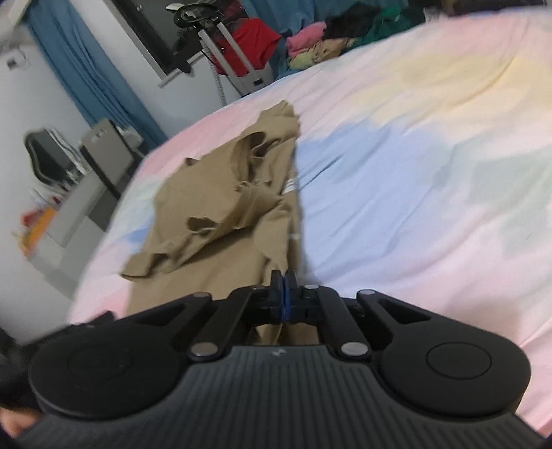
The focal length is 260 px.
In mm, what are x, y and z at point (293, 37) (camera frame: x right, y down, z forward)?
(70, -941, 1122)

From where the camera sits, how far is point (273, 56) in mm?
1221

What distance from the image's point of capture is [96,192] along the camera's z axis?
1.185 m

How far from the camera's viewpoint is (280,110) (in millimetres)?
410

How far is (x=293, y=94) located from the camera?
0.482 meters

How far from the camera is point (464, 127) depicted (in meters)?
0.218

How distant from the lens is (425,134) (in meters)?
0.243

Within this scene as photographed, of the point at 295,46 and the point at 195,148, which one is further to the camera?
the point at 295,46

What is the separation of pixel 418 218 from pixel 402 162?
0.075 meters

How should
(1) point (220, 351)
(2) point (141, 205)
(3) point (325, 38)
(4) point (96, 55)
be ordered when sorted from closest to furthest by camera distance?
1. (1) point (220, 351)
2. (2) point (141, 205)
3. (3) point (325, 38)
4. (4) point (96, 55)

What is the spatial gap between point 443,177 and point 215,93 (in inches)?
67.89

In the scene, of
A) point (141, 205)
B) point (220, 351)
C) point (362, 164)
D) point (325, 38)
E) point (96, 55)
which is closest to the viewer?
point (220, 351)

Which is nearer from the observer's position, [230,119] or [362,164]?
[362,164]

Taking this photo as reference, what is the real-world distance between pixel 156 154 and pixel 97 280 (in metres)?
0.413

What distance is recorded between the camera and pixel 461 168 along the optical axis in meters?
0.194

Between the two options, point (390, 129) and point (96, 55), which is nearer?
point (390, 129)

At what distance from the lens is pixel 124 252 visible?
40.7 cm

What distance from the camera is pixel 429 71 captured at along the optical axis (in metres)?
0.318

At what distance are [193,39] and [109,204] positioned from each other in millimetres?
1227

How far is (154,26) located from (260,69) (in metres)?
1.011

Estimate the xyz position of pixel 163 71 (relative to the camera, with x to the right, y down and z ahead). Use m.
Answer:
(-0.852, -1.050, 1.513)

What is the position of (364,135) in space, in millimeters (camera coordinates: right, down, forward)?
(103, -98, 291)
